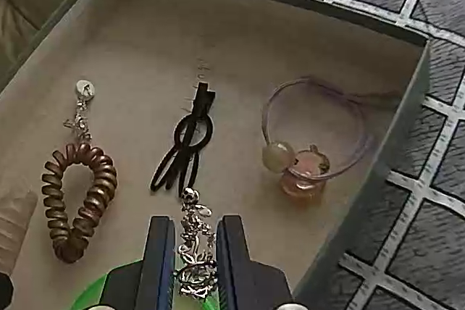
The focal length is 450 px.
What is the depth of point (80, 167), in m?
0.234
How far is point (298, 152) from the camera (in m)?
0.183
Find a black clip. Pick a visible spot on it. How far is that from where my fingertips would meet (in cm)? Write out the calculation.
Where the fingertips would meet: at (195, 243), depth ≈ 12.9 cm
Black clip: at (181, 159), depth ≈ 21.0 cm
Forward = object depth − fingertip depth = 21.0 − 12.9 = 8.1 cm
Right of the fingertips ≈ -0.6 cm
Down from the fingertips ≈ -1.8 cm
Distance = √(forward² + right² + down²) = √(8.1² + (-0.6)² + (-1.8)²) = 8.3 cm
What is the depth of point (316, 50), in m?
0.198
